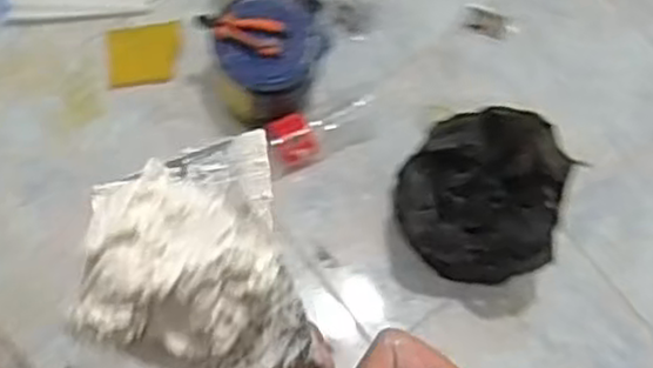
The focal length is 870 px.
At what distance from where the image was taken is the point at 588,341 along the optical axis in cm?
147.7

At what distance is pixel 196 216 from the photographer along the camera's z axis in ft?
0.93

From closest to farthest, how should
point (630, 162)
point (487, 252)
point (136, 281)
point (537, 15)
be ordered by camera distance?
point (136, 281) → point (487, 252) → point (630, 162) → point (537, 15)

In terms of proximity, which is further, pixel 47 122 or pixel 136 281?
pixel 47 122

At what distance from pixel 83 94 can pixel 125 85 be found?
7.6cm

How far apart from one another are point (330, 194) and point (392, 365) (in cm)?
116.6

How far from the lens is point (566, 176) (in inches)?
55.23

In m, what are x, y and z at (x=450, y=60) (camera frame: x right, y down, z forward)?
(0.233, -0.233, 1.655)

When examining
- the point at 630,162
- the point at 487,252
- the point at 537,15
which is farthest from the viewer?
the point at 537,15

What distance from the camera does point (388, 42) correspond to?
5.430 ft

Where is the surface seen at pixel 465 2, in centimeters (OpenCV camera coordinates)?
(26.4, -34.3, 166.4)

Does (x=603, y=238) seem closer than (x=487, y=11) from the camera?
Yes

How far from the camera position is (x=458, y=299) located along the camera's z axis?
1.49 metres

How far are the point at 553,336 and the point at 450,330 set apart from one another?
0.17m

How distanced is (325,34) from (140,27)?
343 mm

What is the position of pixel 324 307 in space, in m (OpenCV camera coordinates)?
(-0.003, 0.208, 1.484)

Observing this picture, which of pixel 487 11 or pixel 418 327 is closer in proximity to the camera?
pixel 418 327

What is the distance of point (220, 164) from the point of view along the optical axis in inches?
14.41

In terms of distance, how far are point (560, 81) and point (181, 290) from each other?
148.3cm

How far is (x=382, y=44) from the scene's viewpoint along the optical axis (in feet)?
5.45

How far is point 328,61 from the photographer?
5.362 ft

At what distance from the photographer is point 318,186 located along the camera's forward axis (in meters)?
1.53

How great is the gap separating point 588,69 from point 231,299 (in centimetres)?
151.3
